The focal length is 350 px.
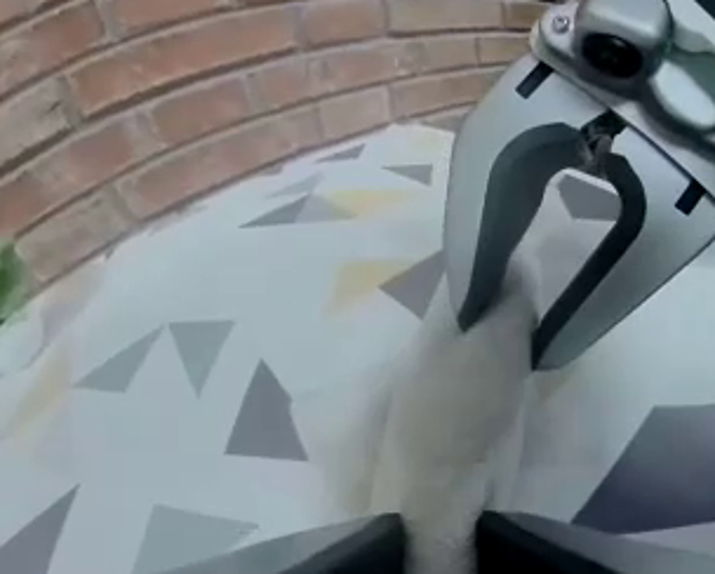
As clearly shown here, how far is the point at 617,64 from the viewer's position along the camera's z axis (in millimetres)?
79

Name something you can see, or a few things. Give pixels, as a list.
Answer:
- white towel (459, 424)

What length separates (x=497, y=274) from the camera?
0.498 ft

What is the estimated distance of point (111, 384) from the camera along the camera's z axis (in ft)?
0.71

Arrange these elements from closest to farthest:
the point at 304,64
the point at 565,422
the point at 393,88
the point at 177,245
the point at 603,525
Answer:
the point at 603,525
the point at 565,422
the point at 177,245
the point at 304,64
the point at 393,88

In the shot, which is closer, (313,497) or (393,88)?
(313,497)

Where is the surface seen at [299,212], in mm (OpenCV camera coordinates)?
(-54, -69, 339)

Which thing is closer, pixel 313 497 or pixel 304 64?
pixel 313 497

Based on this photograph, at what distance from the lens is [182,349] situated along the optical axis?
0.742ft

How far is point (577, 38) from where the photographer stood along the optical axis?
0.08m

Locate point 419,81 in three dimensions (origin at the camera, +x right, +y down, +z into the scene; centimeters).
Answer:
(7.9, -30.3, 48.8)

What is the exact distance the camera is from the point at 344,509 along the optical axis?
0.13 metres

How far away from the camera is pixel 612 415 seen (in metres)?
0.13

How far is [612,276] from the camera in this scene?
105mm

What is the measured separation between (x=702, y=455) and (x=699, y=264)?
0.17 meters

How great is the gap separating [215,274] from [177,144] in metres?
0.18

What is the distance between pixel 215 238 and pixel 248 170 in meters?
0.13

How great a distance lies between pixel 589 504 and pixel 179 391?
0.22m
